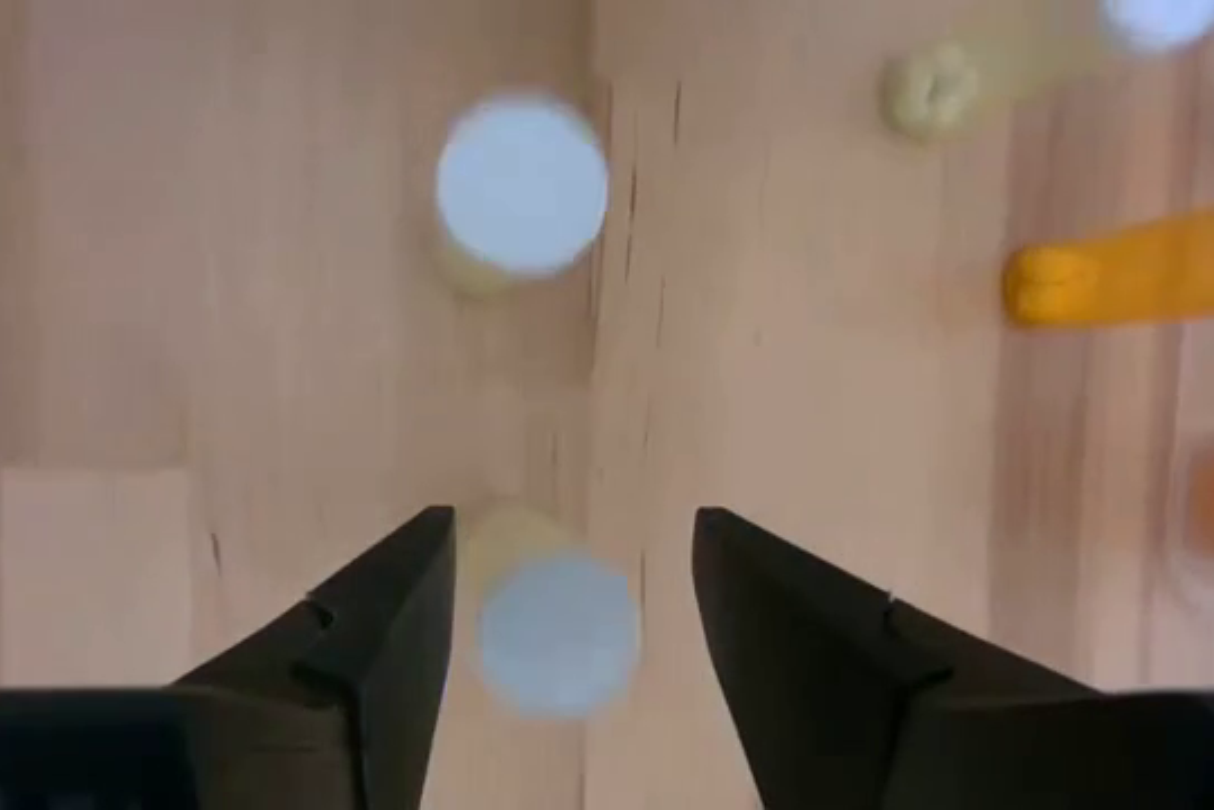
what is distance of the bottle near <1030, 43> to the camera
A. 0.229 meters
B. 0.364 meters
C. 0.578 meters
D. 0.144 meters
D. 0.144 meters

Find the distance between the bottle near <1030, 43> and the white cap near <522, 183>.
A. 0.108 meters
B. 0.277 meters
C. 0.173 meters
A. 0.108 meters

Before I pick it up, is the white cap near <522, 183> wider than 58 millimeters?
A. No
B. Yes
A. No

